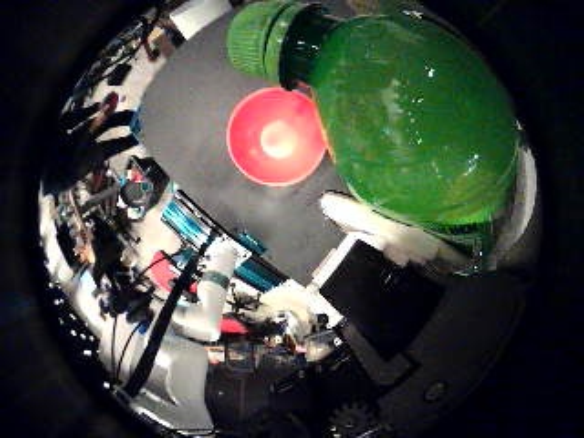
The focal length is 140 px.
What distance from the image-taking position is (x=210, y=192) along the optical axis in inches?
13.61

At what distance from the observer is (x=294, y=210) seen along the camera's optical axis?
14.72 inches

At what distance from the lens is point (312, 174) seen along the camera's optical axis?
0.34 meters

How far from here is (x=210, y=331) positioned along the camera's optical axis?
0.24 meters

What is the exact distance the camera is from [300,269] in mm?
461

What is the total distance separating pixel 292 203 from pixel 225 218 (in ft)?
0.65

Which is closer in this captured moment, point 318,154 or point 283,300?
point 318,154

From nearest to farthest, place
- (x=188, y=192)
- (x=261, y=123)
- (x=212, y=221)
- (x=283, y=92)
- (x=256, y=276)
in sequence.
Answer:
(x=283, y=92)
(x=261, y=123)
(x=188, y=192)
(x=212, y=221)
(x=256, y=276)

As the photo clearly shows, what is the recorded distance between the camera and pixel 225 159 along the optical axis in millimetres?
314

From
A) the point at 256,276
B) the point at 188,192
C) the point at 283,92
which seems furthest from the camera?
the point at 256,276

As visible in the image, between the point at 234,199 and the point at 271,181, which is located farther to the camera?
the point at 234,199

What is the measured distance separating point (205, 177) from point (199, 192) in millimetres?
47

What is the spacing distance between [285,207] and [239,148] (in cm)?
18.3

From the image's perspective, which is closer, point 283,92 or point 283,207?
point 283,92

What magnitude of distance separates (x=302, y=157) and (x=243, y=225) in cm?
24.4

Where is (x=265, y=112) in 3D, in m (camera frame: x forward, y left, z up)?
(0.253, 0.055, 0.222)

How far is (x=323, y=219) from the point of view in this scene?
15.23 inches

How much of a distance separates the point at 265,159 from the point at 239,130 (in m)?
0.08

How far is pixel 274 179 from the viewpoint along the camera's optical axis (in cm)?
26.4

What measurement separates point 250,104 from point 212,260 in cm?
47.9

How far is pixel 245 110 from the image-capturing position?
0.22 m

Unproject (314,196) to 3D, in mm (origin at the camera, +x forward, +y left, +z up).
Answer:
(358, -61, 51)

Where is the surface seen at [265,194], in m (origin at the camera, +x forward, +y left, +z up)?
(0.354, 0.067, 0.055)
